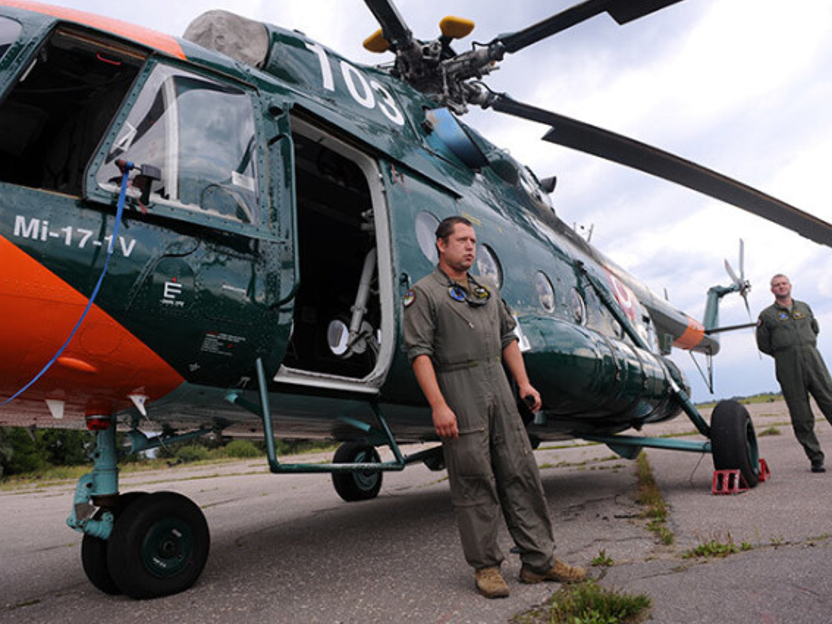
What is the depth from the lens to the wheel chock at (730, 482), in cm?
521.1
